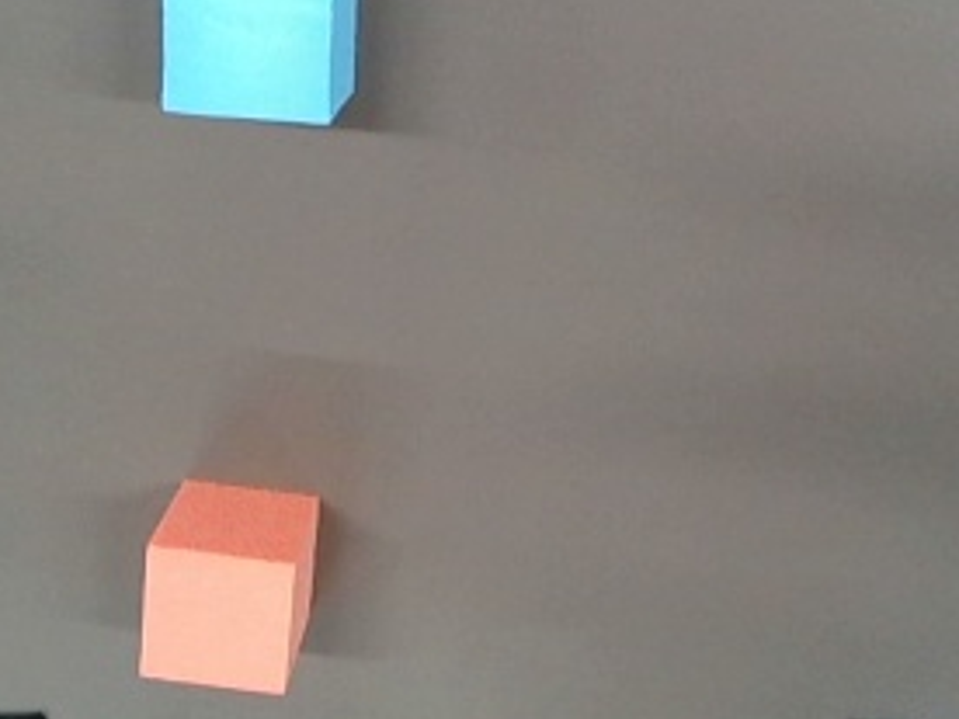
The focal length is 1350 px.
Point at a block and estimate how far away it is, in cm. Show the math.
Pixel: (231, 550)
Edges: (215, 687), (240, 487)
Span in the image = √((240 − 215)² + (687 − 487)²) = 202 px
True span ≈ 8.3 cm
Depth = focal length × true span ÷ span in the image = 1350 × 8.3 ÷ 202 = 55.5 cm
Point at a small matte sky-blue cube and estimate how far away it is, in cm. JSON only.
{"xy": [258, 5], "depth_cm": 46.7}
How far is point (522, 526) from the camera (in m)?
0.596
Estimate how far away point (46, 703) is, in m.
0.624
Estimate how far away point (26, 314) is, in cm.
56.3
